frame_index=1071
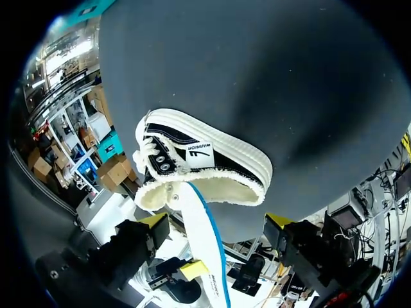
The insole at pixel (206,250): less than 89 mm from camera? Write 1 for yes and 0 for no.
0
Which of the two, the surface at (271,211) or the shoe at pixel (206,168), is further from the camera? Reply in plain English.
When the surface at (271,211) and the shoe at pixel (206,168) are compared by camera distance, the farther is the surface at (271,211).
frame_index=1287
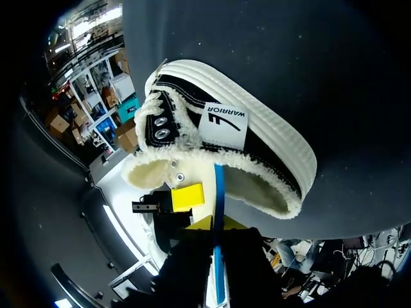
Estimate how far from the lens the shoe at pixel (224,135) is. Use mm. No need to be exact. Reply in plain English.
The camera sees the shoe at pixel (224,135) at a depth of 96 mm.
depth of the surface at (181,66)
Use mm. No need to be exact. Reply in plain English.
Looking through the camera, the surface at (181,66) is about 123 mm away.
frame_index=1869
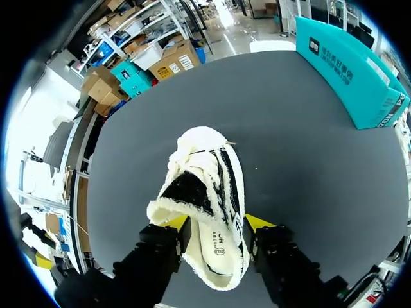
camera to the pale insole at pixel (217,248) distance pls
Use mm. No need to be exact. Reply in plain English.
The depth of the pale insole at pixel (217,248) is 172 mm.
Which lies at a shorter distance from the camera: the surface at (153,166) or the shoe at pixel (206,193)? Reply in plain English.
Of the shoe at pixel (206,193) and the surface at (153,166), the one nearer the lens is the shoe at pixel (206,193).
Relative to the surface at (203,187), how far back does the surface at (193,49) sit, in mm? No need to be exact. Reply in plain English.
With the surface at (203,187) set to zero depth, the surface at (193,49) sits at 1019 mm.
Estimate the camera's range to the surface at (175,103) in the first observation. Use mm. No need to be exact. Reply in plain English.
The scene depth at the surface at (175,103) in the first observation is 195 mm.
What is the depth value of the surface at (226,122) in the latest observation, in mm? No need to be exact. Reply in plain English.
The surface at (226,122) in the latest observation lies at roughly 260 mm from the camera.
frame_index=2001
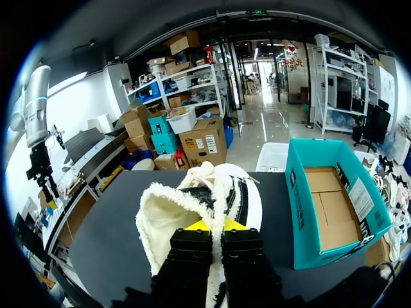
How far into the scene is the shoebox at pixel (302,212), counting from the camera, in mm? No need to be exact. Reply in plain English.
From the lens, the shoebox at pixel (302,212) is about 236 mm away.
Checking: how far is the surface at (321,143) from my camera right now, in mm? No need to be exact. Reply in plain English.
The z-distance from the camera to the surface at (321,143) is 347 mm.
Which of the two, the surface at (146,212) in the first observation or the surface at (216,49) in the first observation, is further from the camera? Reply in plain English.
In terms of distance to the camera, between the surface at (146,212) in the first observation and the surface at (216,49) in the first observation the larger belongs to the surface at (146,212) in the first observation.
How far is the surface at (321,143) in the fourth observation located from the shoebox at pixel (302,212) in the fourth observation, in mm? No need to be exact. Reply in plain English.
Taking depth into account, the surface at (321,143) in the fourth observation and the shoebox at pixel (302,212) in the fourth observation are 268 mm apart.
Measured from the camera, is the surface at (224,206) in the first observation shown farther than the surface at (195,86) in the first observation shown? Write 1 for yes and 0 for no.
1
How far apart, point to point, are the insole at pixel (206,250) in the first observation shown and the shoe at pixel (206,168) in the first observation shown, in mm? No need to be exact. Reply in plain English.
distance from the insole at pixel (206,250) in the first observation shown to the shoe at pixel (206,168) in the first observation shown is roughly 102 mm
